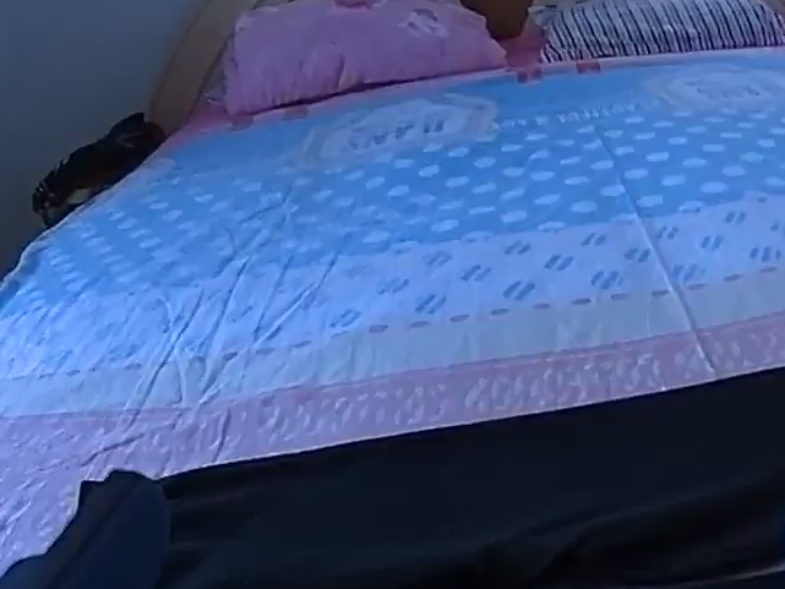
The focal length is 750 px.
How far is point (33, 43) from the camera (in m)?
1.892
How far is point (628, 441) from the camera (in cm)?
43.1
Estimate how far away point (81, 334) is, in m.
0.676
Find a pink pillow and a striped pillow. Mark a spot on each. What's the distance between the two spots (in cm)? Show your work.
Pink pillow: at (328, 43), depth ≈ 150.2 cm
Striped pillow: at (655, 21), depth ≈ 161.5 cm
Difference across the image ≈ 72.4 cm
Depth difference = 161.5 − 150.2 = 11.3 cm
Total distance = √(difference across the image² + depth difference²) = √(72.4² + 11.3²) = 73.3 cm
